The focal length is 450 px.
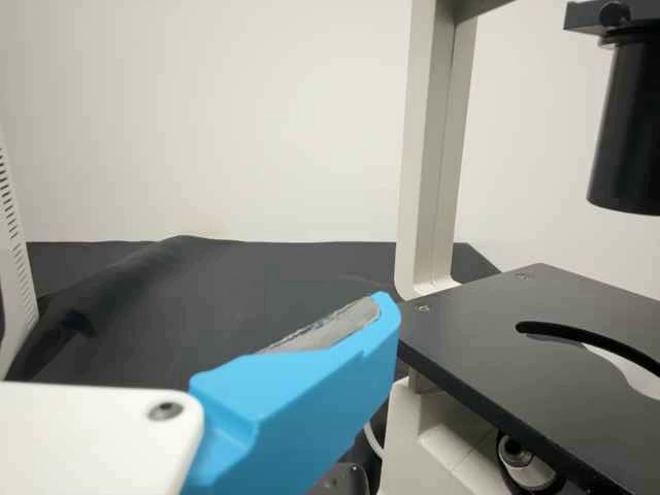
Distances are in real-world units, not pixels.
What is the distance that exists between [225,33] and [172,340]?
54.0cm

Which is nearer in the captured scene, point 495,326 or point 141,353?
point 495,326

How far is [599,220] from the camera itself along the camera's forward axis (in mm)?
839

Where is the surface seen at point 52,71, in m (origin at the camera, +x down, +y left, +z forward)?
(-0.336, 0.519, 0.861)

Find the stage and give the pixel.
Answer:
(536, 350)

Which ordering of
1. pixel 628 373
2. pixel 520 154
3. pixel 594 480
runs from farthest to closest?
pixel 520 154 > pixel 628 373 > pixel 594 480

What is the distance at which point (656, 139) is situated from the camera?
0.627ft

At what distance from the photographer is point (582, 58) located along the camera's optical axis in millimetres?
745

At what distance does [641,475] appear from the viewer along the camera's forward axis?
16.5 cm

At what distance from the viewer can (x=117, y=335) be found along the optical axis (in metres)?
0.632

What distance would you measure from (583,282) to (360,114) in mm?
574

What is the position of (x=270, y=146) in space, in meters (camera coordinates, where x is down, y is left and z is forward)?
(-0.195, 0.106, 0.862)

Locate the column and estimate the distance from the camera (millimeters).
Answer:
(429, 156), 308 millimeters

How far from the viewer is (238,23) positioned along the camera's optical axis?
0.792m

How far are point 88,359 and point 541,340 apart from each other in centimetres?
55.0

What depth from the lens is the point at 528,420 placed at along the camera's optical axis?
195 millimetres

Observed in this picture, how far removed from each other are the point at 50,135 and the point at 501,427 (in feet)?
3.268

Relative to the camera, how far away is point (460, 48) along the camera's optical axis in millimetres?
298

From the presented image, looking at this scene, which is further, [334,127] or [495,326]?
[334,127]
